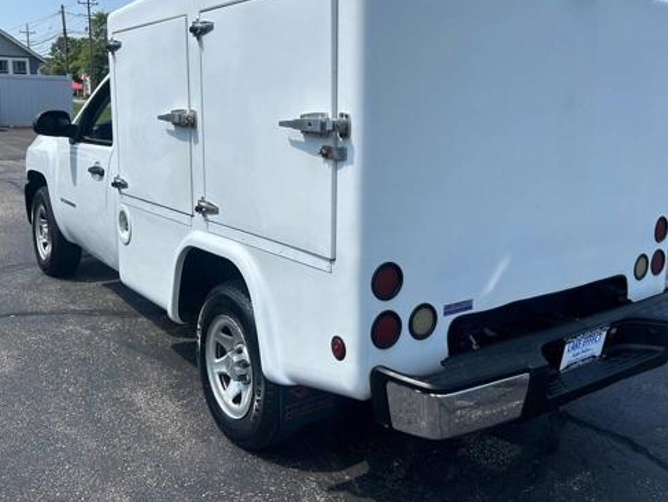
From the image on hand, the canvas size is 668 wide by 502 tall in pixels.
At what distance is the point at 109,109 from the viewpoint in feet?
16.2

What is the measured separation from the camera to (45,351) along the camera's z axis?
4.78 meters

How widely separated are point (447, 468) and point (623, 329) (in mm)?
1107

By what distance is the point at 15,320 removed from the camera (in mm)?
5395

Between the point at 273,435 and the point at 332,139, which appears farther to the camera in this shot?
the point at 273,435

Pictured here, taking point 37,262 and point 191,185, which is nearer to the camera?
point 191,185

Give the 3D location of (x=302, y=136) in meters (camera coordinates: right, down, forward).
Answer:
(-0.12, -0.45, 2.69)

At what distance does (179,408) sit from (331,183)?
1987 millimetres

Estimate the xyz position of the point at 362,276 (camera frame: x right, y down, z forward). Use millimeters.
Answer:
(108, 94, 2556)

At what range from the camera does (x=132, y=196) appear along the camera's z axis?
430 centimetres

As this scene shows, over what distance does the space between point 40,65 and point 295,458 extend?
3605cm

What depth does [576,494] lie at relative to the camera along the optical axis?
3.13 metres

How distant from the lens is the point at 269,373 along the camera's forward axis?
2989 mm

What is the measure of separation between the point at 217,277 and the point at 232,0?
1.57 m

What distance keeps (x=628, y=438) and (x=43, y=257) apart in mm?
5313

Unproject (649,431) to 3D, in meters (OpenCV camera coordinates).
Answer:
(1.73, 0.99, 3.72)

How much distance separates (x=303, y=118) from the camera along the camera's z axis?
2630 mm

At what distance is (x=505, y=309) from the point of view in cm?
331

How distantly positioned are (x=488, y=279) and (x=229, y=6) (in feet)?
5.53

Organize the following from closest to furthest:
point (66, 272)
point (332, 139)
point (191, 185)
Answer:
point (332, 139)
point (191, 185)
point (66, 272)

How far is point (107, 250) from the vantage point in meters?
5.02

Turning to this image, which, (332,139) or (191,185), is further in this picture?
(191,185)

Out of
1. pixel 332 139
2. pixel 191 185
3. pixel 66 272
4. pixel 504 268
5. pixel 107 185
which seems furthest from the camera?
pixel 66 272
